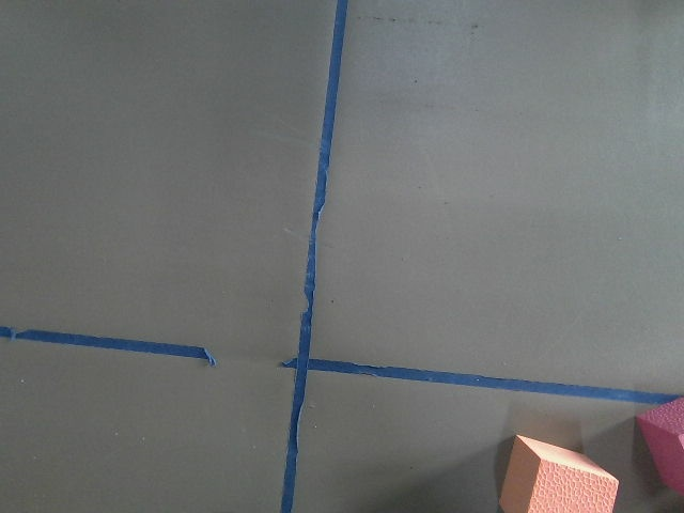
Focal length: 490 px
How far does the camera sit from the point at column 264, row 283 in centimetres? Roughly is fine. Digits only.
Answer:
45
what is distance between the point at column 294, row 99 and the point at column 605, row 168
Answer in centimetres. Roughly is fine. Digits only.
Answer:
29
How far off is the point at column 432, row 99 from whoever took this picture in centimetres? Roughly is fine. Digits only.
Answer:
45
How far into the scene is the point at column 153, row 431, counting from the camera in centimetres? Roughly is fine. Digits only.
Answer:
44
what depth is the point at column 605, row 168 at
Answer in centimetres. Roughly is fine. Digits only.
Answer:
44
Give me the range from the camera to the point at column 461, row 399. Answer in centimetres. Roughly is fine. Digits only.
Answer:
43
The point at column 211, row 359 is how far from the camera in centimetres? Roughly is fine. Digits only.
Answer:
44
